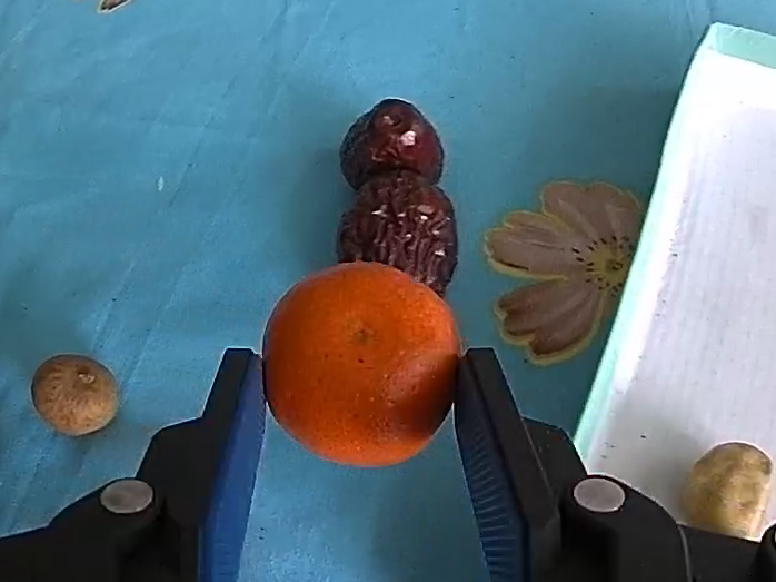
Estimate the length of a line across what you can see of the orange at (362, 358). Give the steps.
True size ≈ 3.7 cm
Edges: (362, 263), (362, 465)
Size in the image = 465 - 263 = 202 px
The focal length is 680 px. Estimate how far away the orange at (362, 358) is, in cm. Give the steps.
Distance from the camera = focal length × true size / size in the image = 680 × 3.7 / 202 = 12.5 cm
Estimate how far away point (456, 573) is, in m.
0.150
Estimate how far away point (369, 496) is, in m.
0.168
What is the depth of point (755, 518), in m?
0.124
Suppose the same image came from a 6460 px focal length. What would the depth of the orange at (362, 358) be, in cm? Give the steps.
Distance from the camera = focal length × true size / size in the image = 6460 × 3.7 / 202 = 118.3 cm
